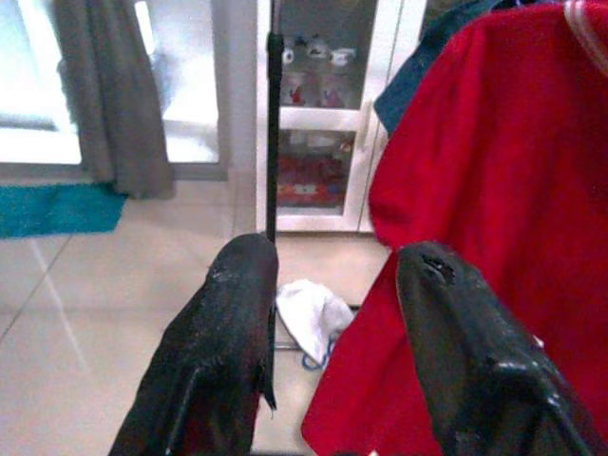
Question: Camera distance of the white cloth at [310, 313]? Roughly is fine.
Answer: Approx. 96 cm.

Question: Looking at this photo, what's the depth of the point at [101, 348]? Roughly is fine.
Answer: Approx. 85 cm.

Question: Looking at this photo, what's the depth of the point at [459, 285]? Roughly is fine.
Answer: Approx. 7 cm.

